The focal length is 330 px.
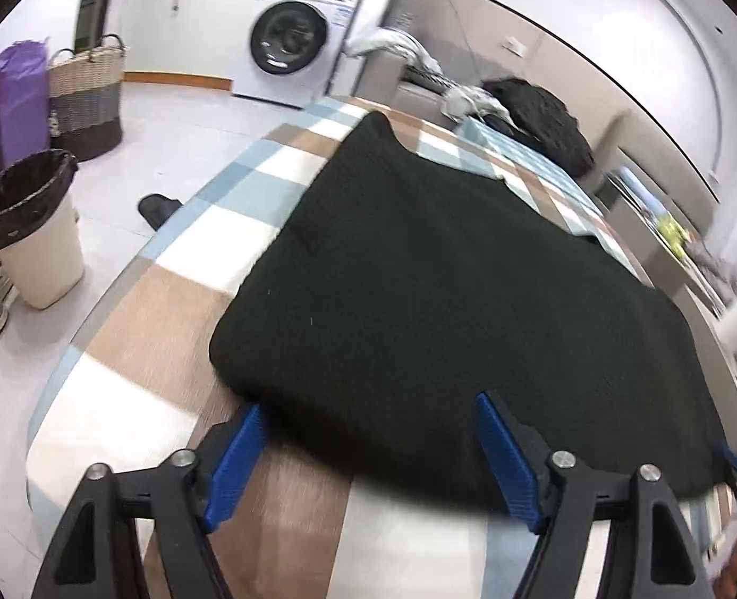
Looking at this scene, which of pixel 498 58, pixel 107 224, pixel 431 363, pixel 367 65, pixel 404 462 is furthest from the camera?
pixel 498 58

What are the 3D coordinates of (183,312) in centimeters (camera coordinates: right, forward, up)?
(-9.4, 14.8, -0.6)

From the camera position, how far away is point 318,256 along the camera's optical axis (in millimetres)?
179

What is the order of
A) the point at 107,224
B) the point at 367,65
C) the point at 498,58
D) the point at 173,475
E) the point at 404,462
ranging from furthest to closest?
the point at 498,58 > the point at 367,65 > the point at 107,224 > the point at 404,462 > the point at 173,475

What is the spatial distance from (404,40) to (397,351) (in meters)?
2.038

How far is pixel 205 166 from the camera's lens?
1255 millimetres

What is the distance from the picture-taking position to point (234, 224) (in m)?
0.207

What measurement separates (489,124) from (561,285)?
5.662 ft

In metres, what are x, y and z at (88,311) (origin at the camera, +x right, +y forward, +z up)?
(-0.748, 0.643, -0.024)

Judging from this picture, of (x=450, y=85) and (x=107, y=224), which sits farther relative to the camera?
(x=450, y=85)

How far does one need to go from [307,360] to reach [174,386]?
0.062m

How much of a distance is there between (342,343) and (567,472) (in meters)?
0.106

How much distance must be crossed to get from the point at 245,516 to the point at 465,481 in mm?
92

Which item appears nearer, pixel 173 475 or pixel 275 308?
pixel 173 475

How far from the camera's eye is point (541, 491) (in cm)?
6.1

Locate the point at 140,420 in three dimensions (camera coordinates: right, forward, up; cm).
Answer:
(-9.5, 10.6, -4.9)

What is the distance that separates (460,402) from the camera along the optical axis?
5.72 inches

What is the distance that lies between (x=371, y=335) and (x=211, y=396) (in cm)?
7.9

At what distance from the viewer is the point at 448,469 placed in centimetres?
12.4

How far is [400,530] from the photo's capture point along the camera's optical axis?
11.4cm

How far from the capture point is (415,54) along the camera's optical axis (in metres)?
1.574

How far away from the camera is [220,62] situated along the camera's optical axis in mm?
1876

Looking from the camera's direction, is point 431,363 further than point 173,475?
Yes
